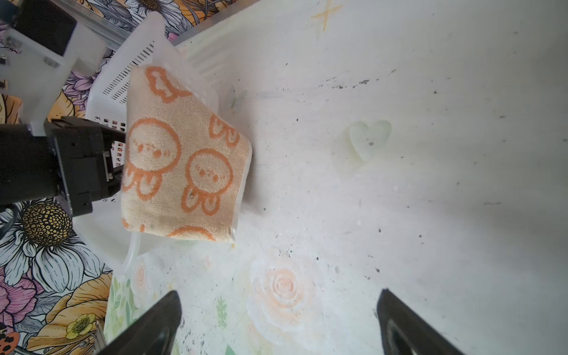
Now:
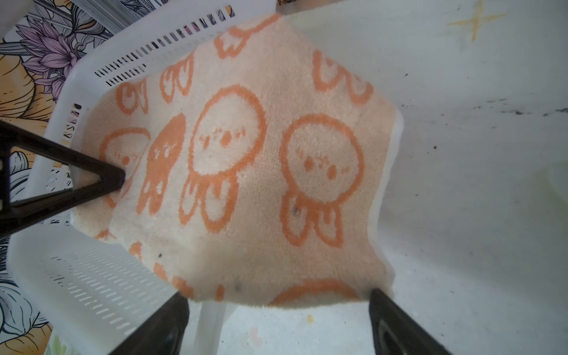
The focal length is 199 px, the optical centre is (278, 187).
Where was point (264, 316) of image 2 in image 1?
[212, 247]
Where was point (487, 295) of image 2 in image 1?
[313, 216]
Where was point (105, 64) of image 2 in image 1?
[107, 85]
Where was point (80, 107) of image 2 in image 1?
[99, 119]
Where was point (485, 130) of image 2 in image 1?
[323, 102]
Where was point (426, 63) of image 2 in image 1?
[297, 52]
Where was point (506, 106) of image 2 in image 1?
[335, 83]
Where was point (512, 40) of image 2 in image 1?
[343, 28]
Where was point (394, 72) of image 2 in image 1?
[280, 63]
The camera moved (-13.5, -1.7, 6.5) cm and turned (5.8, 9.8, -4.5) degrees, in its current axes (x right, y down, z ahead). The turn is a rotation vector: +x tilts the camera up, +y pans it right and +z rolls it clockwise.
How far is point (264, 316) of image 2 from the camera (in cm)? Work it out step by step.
In image 1: (212, 247)
Lens distortion: small, but non-square pixels can throw off triangulation
Depth: about 19.0 cm
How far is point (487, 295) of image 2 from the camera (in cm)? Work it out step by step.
In image 1: (313, 216)
Lens distortion: small, but non-square pixels can throw off triangulation
Depth: about 12.7 cm
